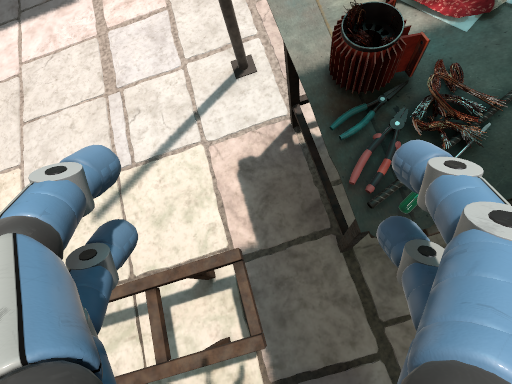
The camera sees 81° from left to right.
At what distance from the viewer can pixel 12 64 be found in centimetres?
192.4

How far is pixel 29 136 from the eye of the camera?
1722 millimetres

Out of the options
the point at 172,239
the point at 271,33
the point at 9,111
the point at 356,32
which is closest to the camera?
the point at 356,32

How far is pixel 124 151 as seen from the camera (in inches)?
62.63

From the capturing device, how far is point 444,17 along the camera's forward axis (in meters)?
0.606

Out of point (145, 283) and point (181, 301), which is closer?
point (145, 283)

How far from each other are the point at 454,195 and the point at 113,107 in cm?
187.8

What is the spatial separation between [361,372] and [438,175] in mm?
1279

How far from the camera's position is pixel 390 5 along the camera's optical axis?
500mm

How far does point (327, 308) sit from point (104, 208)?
1.149m

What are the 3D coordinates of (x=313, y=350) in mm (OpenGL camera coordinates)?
(223, -616, -1175)

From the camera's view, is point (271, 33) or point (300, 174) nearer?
point (300, 174)

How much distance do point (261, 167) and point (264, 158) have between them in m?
0.048

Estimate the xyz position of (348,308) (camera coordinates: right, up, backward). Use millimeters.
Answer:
(367, -462, -1201)

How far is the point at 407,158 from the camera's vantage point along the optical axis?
0.381 feet

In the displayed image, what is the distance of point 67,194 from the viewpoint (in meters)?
0.093

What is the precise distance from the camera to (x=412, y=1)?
2.061 ft

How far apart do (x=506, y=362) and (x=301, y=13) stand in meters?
0.752

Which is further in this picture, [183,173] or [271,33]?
[271,33]

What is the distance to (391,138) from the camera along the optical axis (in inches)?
21.56

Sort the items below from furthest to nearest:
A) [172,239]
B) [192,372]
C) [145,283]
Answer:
[172,239] → [192,372] → [145,283]

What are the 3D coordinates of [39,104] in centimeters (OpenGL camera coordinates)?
(-127.7, 51.6, -178.5)

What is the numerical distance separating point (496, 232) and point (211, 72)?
1748mm
